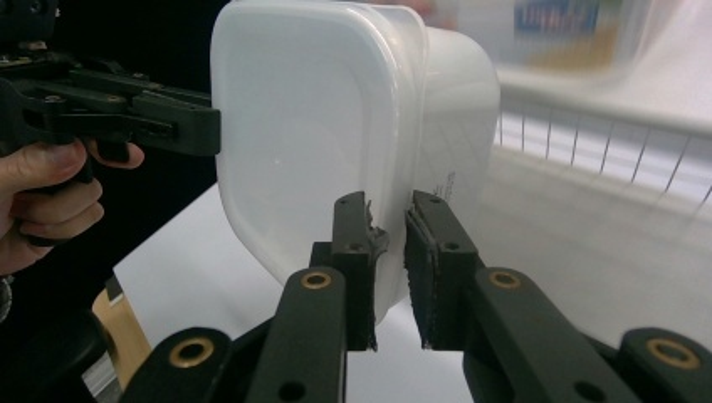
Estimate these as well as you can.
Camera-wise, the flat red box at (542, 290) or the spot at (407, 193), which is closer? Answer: Not in view.
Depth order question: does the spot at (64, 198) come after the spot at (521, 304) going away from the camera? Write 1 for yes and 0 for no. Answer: 1
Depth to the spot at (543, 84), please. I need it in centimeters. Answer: 16.2 cm.
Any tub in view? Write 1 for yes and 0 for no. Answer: 1
